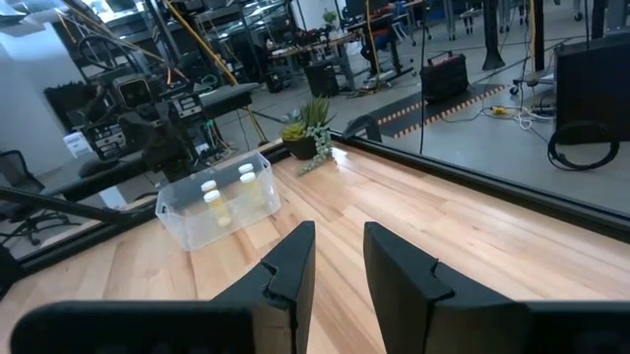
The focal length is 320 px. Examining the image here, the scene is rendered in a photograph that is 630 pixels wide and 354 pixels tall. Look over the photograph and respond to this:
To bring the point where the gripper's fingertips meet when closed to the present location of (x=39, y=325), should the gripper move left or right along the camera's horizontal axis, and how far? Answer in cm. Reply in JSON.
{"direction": "left", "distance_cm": 4.2}

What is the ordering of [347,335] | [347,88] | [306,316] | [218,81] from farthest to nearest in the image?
[347,88], [218,81], [347,335], [306,316]

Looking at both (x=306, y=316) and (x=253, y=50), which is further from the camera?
(x=253, y=50)

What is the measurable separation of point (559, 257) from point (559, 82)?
200.3cm

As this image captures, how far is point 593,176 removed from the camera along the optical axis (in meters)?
1.63

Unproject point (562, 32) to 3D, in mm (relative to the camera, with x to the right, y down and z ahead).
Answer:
(2594, -1529, 3299)

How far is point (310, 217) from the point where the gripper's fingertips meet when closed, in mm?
398

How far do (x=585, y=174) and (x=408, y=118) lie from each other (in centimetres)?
168.2

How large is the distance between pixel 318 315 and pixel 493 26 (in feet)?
14.05

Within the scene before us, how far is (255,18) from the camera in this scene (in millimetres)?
4264

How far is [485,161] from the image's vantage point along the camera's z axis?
2076 mm

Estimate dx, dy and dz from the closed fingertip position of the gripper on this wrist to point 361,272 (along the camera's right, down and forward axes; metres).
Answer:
(0.045, 0.086, 0.252)

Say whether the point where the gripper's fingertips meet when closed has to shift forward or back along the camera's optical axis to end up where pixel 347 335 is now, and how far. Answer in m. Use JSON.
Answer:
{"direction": "forward", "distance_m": 0.184}

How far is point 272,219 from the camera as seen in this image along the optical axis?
0.54 m

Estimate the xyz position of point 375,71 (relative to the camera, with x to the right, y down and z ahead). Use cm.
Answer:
(87.6, -151.8, 446.3)

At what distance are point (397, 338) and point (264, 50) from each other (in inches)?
189.74

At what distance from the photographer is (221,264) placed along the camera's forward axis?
0.46 meters

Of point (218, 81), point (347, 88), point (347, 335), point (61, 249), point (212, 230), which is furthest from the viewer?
point (347, 88)

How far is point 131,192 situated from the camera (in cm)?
100.9

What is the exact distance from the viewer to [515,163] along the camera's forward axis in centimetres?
195.3

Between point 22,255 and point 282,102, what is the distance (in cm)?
410.3

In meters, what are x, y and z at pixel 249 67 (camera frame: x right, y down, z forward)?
(-0.876, -1.567, 4.448)

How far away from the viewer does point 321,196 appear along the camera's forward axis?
0.56m

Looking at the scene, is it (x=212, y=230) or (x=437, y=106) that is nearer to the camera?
(x=212, y=230)

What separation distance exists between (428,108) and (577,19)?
2155mm

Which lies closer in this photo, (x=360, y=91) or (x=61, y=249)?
(x=61, y=249)

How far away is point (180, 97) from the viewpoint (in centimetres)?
55.5
